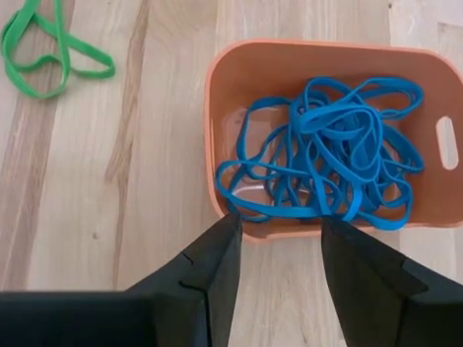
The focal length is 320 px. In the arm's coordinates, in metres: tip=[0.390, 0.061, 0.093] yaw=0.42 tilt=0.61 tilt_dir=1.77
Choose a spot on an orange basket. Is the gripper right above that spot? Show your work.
Orange basket: at (263, 67)
Where the gripper would land: (261, 231)
Gap right in the picture ≈ 0.002 m
Gap up in the picture ≈ 0.093 m
Picture right, in the arm's axes = (cos(yaw), sin(yaw)) = (cos(0.42), sin(0.42)) = (0.913, 0.408)
Picture up, in the arm's axes = (-sin(yaw), cos(yaw)) = (-0.408, 0.913)
Move = gap right · picture right + gap up · picture up = 0.002 · (0.913, 0.408) + 0.093 · (-0.408, 0.913) = (-0.036, 0.086) m
Goal = tip + move = (0.390, 0.061) + (-0.036, 0.086) = (0.354, 0.147) m
Length of the move = √((-0.036)² + 0.086²) = 0.093 m
Lined up (within 0.02 m)? 0.093 ≥ 0.02, so no
